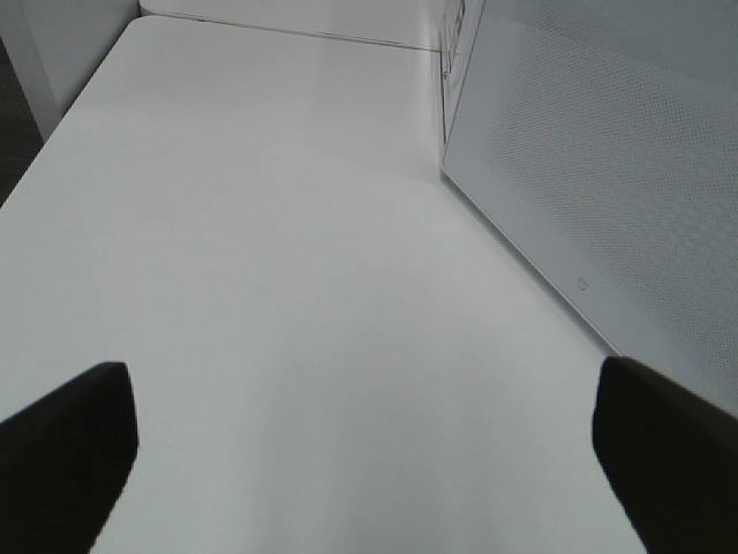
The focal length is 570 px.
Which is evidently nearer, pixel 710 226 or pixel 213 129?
pixel 710 226

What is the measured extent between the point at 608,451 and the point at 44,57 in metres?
0.562

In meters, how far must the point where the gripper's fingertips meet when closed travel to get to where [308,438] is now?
0.235

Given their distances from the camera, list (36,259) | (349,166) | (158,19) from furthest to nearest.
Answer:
(158,19)
(349,166)
(36,259)

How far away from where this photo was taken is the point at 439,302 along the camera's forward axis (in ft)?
1.381

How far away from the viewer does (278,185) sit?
493 mm

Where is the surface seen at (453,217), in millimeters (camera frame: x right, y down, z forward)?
(75, -30, 487)

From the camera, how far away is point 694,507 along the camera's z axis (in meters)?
0.090

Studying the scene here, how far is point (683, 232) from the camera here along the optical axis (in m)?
0.310

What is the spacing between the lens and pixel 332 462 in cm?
33.1

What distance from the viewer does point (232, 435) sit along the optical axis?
33.6 centimetres

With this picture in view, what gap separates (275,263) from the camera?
16.95 inches

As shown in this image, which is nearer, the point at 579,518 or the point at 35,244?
the point at 579,518

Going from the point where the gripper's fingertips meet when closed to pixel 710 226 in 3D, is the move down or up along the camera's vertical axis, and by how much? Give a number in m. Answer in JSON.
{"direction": "up", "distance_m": 0.045}

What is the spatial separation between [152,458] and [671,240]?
1.030 feet

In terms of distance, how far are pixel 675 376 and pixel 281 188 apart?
323 mm

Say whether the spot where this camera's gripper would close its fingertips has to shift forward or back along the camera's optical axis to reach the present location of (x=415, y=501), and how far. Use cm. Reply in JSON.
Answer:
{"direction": "forward", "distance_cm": 20.0}

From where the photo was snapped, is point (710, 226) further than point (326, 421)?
No

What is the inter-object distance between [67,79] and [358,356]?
1.325 feet

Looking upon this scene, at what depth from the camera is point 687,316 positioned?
0.321 m

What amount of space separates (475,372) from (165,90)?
0.413 m

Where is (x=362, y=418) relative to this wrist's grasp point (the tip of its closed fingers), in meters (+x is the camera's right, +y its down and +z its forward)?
(-0.002, 0.071, 0.231)

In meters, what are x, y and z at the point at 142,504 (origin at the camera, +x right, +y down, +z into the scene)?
(-0.119, 0.134, 0.305)

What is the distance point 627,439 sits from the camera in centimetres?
10.9

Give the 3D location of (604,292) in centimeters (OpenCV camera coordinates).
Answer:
(15.7, 2.7, 37.8)

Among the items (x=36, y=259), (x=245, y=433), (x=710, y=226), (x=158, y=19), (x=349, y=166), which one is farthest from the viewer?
(x=158, y=19)

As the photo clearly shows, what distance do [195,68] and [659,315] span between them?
0.501 metres
